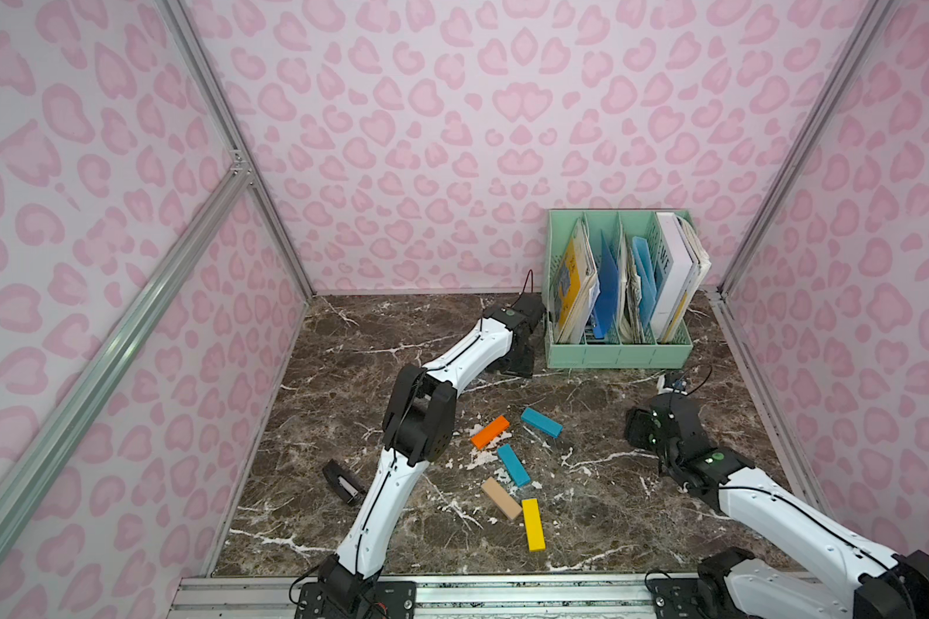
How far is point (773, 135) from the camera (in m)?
0.935
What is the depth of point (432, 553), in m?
0.809
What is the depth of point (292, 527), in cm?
84.1
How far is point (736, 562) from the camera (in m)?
0.650
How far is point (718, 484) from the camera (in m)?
0.585
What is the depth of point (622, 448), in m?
0.940
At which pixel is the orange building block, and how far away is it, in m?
(490, 431), 0.960 m
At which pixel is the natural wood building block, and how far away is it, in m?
(507, 504), 0.856 m
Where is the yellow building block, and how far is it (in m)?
(535, 531), 0.820 m
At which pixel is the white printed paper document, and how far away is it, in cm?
(579, 291), 95.1 cm
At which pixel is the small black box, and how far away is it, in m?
(346, 483), 0.877 m
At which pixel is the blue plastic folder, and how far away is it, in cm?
(606, 302), 98.5 cm
